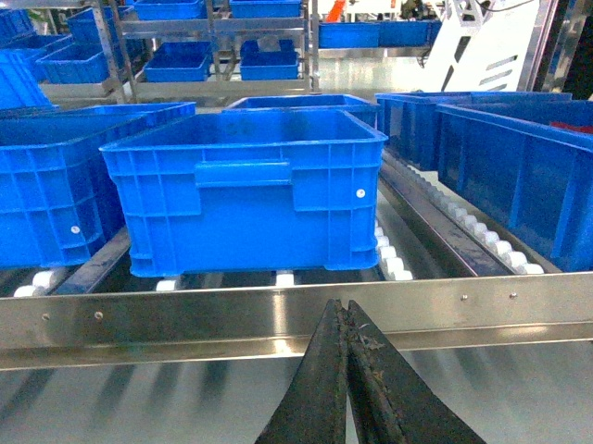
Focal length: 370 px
[request] To line the hand up with the rail at (186,319), how far left or right, and how far up or down (mm)?
[reply] 147 mm left, 232 mm down
[request] find the forward offset of the rail at (186,319) from the fingertips along the tool axis
(in mm)
[reply] 235 mm
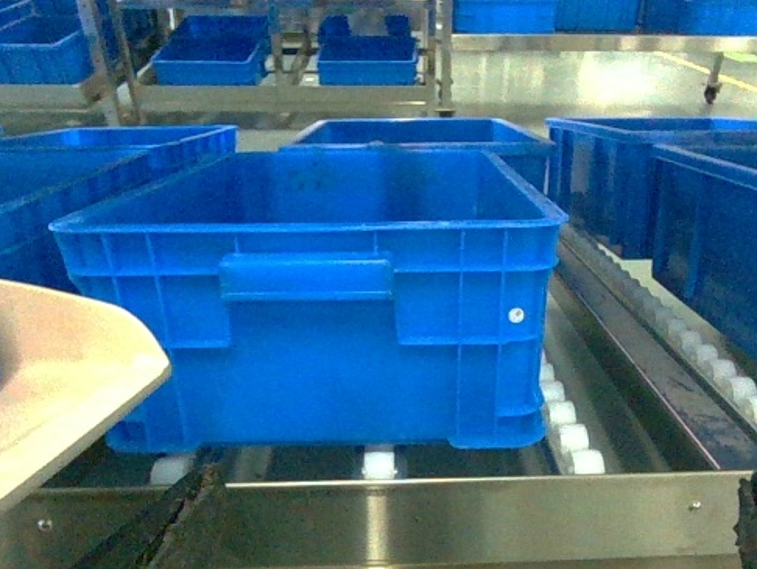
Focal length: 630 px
[request] find the forward offset of the cream tray at (21,390) from the fingertips along the tool axis
(in mm)
[reply] 175 mm
